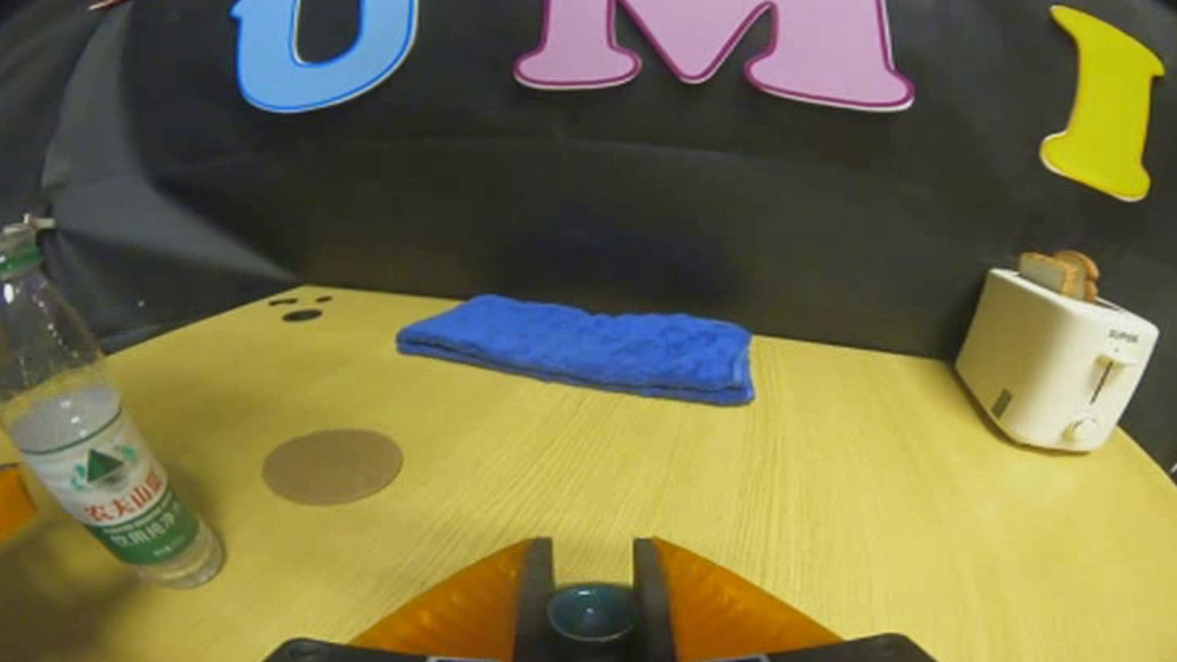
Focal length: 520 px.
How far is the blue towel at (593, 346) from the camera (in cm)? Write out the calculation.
Physical span ≈ 32.7 cm
Endpoints: (415, 324), (748, 365)
Apparent span = √((748 − 415)² + (365 − 324)²) = 336 px
Depth = focal length × physical span ÷ apparent span = 520 × 32.7 ÷ 336 = 50.6 cm
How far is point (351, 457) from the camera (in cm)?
31.9
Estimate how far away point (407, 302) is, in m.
0.642
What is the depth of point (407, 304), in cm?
63.5
